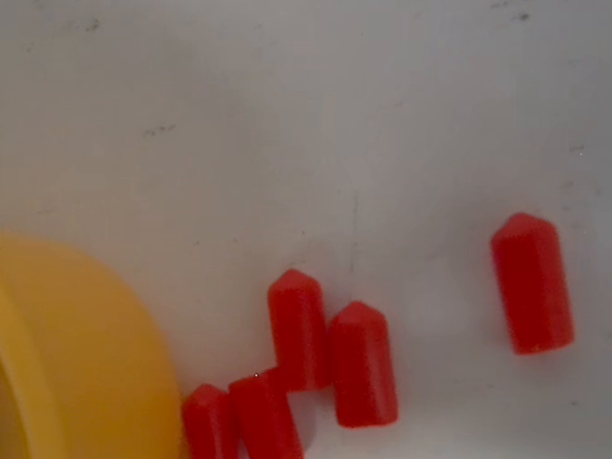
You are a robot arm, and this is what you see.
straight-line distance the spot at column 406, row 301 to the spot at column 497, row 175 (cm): 2.9
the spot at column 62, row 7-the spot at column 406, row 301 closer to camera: spot at column 406, row 301
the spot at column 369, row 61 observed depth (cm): 13.8
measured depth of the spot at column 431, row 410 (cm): 13.1
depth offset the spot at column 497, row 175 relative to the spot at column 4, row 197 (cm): -2.3
